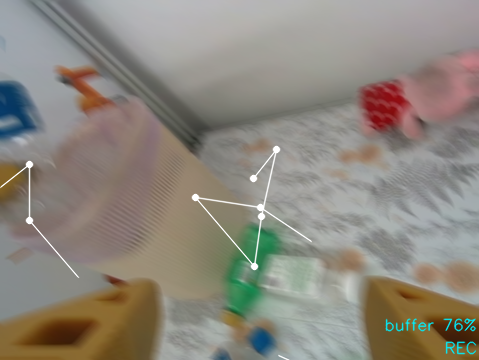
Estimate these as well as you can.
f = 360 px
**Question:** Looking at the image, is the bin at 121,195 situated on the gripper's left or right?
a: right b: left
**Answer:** b: left

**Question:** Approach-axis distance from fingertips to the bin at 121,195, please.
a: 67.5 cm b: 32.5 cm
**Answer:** b: 32.5 cm

